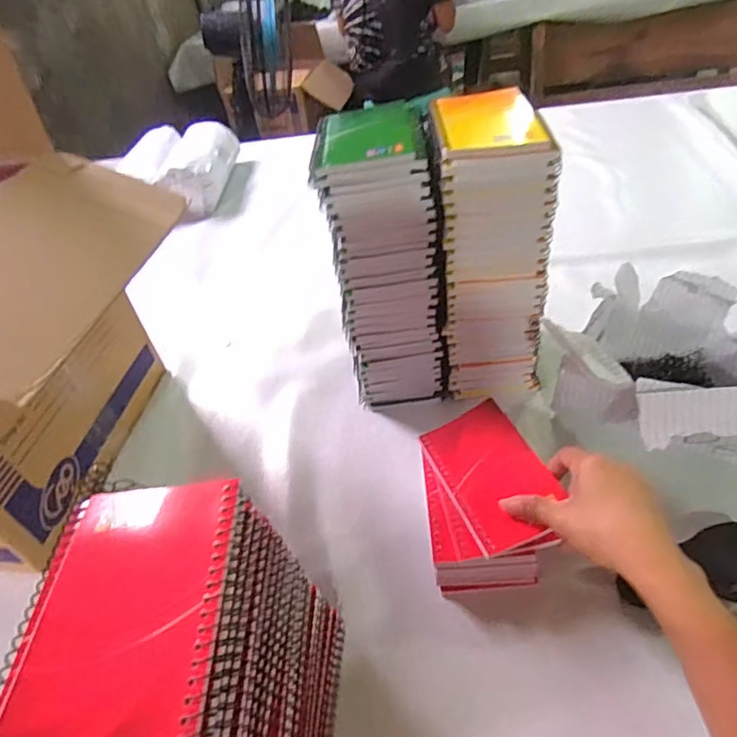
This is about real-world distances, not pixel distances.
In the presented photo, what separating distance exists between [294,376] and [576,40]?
215.7 centimetres

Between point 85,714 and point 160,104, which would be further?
point 160,104

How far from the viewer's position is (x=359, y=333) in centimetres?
53.4

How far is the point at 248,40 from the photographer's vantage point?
1.454 meters

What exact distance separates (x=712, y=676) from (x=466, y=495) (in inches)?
7.65

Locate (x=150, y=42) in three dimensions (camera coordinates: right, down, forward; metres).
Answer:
(-0.836, -1.246, 2.020)

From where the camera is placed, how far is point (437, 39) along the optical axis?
1822 mm

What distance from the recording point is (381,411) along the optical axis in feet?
1.972

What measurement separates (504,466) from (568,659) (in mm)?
149

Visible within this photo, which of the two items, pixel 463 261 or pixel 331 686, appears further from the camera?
pixel 463 261

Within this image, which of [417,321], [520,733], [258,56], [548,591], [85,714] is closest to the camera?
[85,714]

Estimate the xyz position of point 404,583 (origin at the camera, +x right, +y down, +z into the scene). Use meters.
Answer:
(0.030, 0.183, 0.451)

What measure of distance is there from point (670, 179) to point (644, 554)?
31.22 inches

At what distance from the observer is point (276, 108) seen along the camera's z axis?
1.604 m

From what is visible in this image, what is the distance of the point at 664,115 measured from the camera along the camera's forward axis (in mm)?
973

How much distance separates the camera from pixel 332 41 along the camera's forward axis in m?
2.015

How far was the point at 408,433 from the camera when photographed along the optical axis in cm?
57.0

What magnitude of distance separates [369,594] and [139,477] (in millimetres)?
278

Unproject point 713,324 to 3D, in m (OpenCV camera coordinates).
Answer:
(0.346, -0.044, 0.528)

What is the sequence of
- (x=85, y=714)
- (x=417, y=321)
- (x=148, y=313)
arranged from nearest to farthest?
(x=85, y=714) < (x=417, y=321) < (x=148, y=313)

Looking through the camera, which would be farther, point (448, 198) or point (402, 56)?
point (402, 56)

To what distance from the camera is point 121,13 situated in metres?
1.868

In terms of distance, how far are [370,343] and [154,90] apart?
2.019 metres
